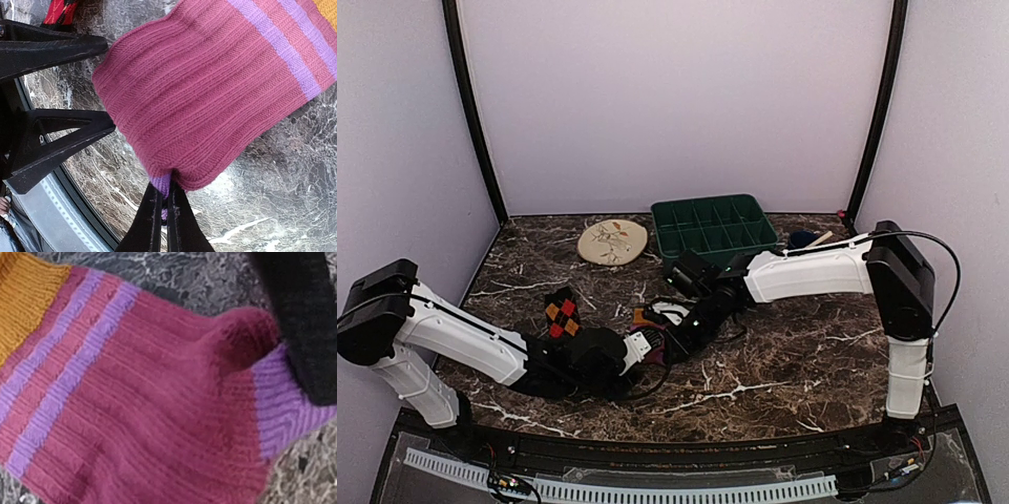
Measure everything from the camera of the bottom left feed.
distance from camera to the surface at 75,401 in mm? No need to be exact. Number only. 146
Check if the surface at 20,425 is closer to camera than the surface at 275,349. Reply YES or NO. NO
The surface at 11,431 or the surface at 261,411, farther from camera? surface at 11,431
